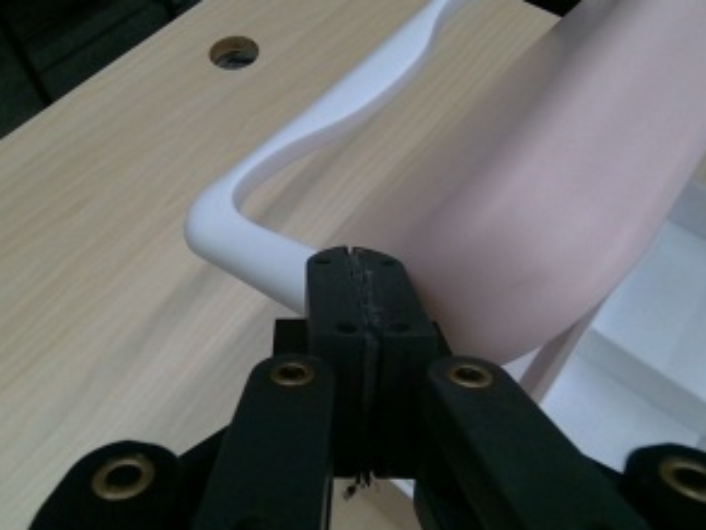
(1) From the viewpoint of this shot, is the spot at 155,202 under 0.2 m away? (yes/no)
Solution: no
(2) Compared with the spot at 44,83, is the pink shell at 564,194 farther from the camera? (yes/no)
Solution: no
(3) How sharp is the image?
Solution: Slightly soft and grainy
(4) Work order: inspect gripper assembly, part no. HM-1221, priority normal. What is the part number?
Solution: HM-1221
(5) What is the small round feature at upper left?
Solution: Hole
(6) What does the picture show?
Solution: A closed black gripper is in front of a smooth, curved pink object and a bent white bar, over a light wood-grain surface.
